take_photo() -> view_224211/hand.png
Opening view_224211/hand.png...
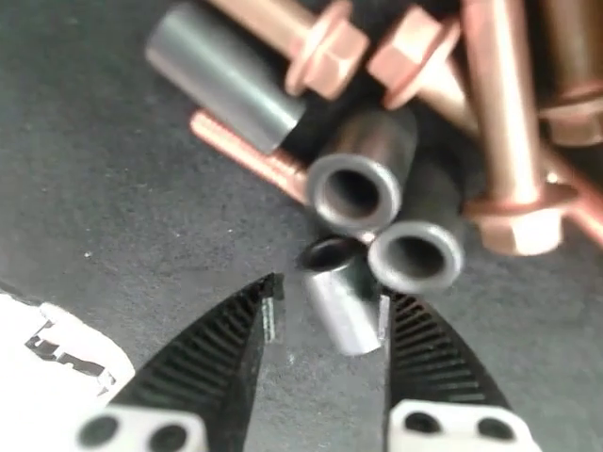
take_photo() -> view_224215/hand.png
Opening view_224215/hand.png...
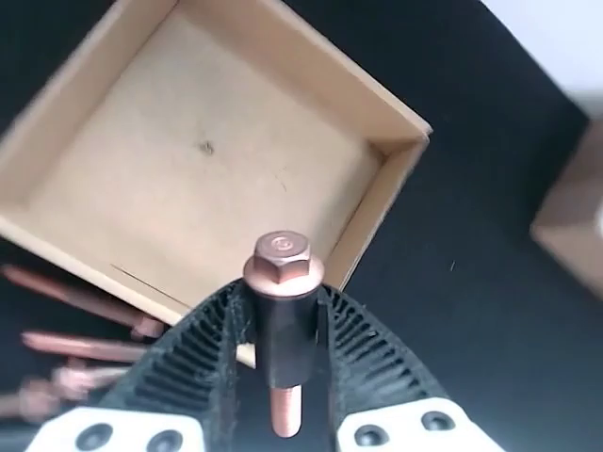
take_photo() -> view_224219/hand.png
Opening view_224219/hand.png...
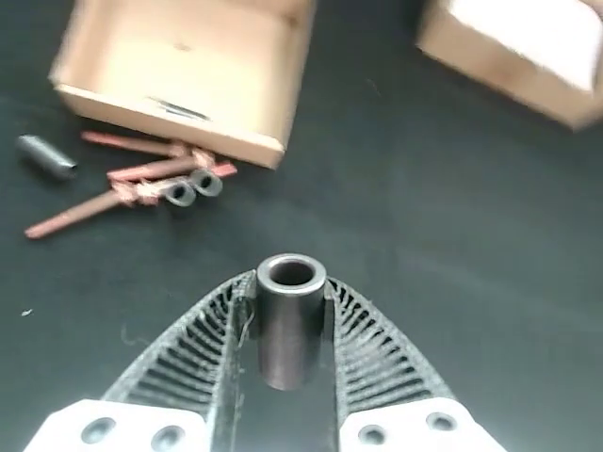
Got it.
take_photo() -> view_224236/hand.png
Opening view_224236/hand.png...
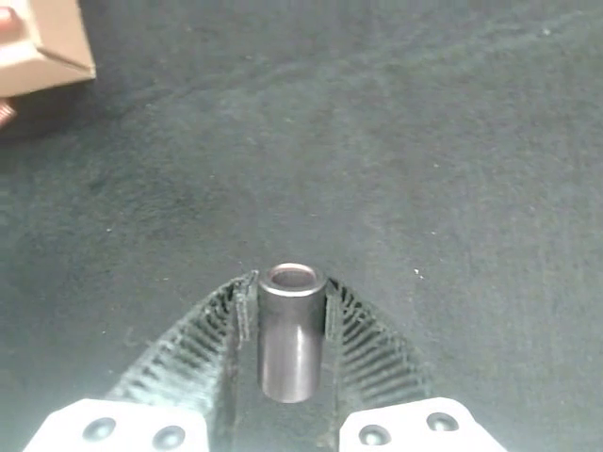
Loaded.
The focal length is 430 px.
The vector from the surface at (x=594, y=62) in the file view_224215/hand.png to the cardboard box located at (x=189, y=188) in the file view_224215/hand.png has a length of 27.8 cm.
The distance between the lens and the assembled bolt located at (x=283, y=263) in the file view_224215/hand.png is 11.7 cm.
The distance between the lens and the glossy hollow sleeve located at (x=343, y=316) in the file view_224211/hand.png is 14.1 cm.
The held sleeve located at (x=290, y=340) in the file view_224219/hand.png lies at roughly 12.3 cm from the camera.
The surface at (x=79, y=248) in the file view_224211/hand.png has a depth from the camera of 17.8 cm.
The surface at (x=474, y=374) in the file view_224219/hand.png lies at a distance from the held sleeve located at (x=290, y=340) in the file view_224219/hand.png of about 29.7 cm.
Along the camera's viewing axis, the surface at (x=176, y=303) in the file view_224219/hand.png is 31.7 cm out.
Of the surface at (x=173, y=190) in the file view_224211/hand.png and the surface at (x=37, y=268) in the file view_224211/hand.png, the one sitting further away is the surface at (x=37, y=268) in the file view_224211/hand.png.
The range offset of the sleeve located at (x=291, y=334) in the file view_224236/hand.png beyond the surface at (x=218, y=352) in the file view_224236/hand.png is 2.3 cm.
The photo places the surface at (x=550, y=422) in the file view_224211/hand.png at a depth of 16.4 cm.
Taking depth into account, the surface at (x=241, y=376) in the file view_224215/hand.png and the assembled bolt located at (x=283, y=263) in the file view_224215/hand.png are 14.7 cm apart.
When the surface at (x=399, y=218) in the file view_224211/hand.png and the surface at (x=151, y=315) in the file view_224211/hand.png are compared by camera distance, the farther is the surface at (x=151, y=315) in the file view_224211/hand.png.
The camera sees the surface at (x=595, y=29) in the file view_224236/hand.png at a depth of 18.9 cm.
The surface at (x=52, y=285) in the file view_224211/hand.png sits 19.5 cm from the camera.
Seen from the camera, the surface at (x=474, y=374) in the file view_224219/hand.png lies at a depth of 36.0 cm.
